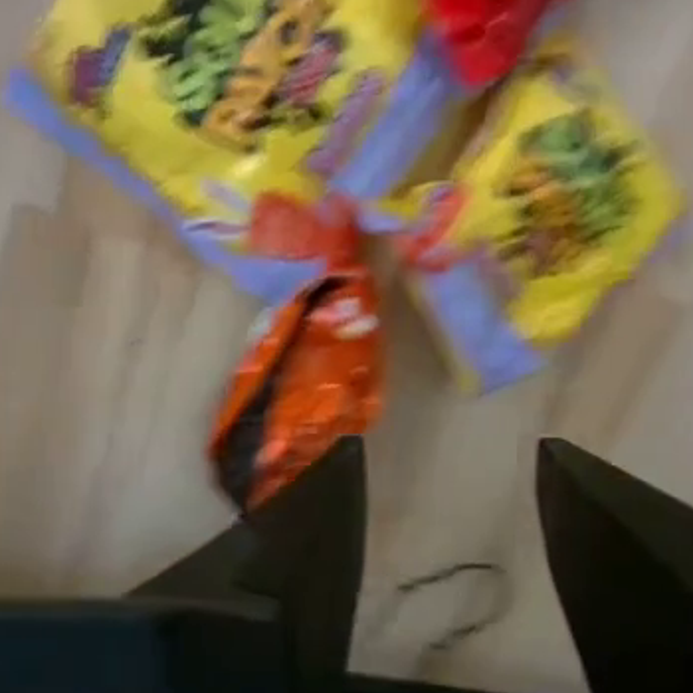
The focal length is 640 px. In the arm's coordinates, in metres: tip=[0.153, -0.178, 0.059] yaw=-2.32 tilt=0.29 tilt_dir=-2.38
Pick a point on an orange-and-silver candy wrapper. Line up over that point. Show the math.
Orange-and-silver candy wrapper: at (303, 395)
Spot straight below the gripper: (375, 354)
Offset right in the picture ≈ -0.018 m
Offset up in the picture ≈ -0.007 m
Picture right, in the arm's axes = (cos(yaw), sin(yaw)) = (cos(-2.32), sin(-2.32)) = (-0.681, -0.732)
Picture up, in the arm's axes = (-sin(yaw), cos(yaw)) = (0.732, -0.681)
Move = offset right * picture right + offset up * picture up = -0.018 * (-0.681, -0.732) + (-0.007) * (0.732, -0.681) = (0.007, 0.018) m
Goal = tip + move = (0.153, -0.178) + (0.007, 0.018) = (0.160, -0.160) m
Distance to move = sqrt(0.007^2 + 0.018^2) = 0.019 m
Lined up before the move (within 0.02 m)? 0.019 < 0.02, so yes
